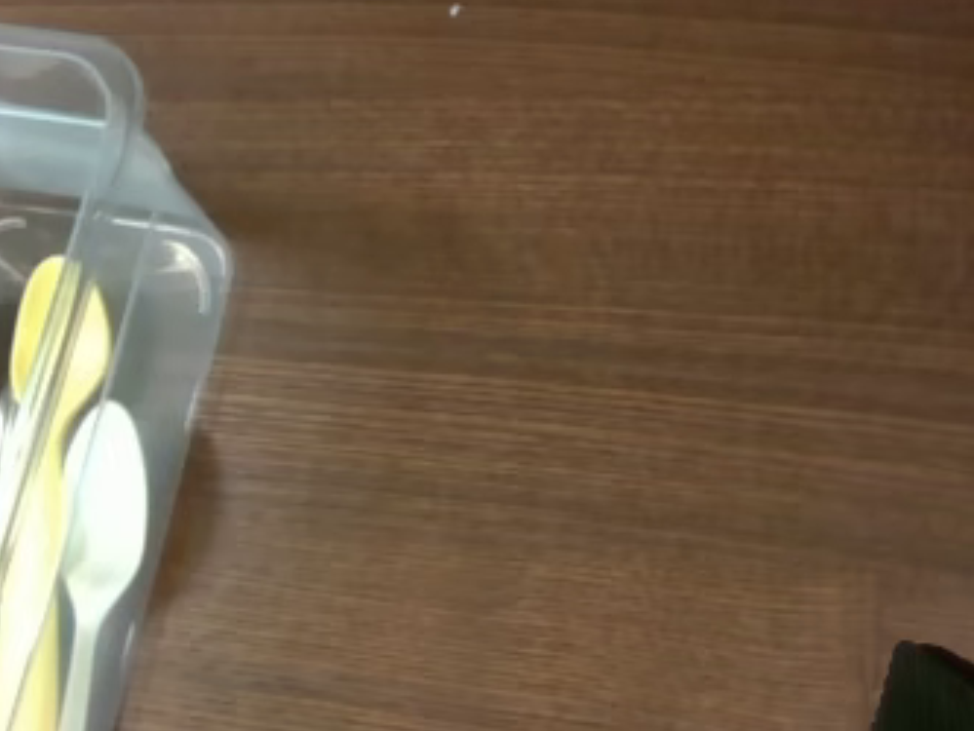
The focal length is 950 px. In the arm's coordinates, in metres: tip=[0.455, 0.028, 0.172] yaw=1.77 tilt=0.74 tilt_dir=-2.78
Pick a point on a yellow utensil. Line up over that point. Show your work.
Yellow utensil: at (19, 723)
Where the gripper would land: (511, 647)
Offset right in the image ≈ -0.143 m
Offset up in the image ≈ -0.023 m
Image right, in the arm's axes = (cos(yaw), sin(yaw)) = (cos(1.77), sin(1.77)) = (-0.198, 0.980)
Image up, in the arm's axes = (-sin(yaw), cos(yaw)) = (-0.980, -0.198)
Move = offset right × image right + offset up × image up = -0.143 × (-0.198, 0.980) + (-0.023) × (-0.980, -0.198) = (0.051, -0.136) m
Goal = tip + move = (0.455, 0.028) + (0.051, -0.136) = (0.506, -0.108) m
Distance to move = √(0.051² + (-0.136)²) = 0.145 m
Lined up before the move (within 0.02 m)? 0.145 ≥ 0.02, so no
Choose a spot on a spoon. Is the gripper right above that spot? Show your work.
Spoon: at (109, 519)
Where the gripper would land: (511, 647)
Offset right in the image ≈ -0.116 m
Offset up in the image ≈ 0.035 m
Image right, in the arm's axes = (cos(yaw), sin(yaw)) = (cos(1.77), sin(1.77)) = (-0.198, 0.980)
Image up, in the arm's axes = (-sin(yaw), cos(yaw)) = (-0.980, -0.198)
Move = offset right × image right + offset up × image up = -0.116 × (-0.198, 0.980) + 0.035 × (-0.980, -0.198) = (-0.011, -0.121) m
Goal = tip + move = (0.455, 0.028) + (-0.011, -0.121) = (0.444, -0.093) m
Distance to move = √((-0.011)² + (-0.121)²) = 0.121 m
Lined up (within 0.02 m)? 0.121 ≥ 0.02, so no
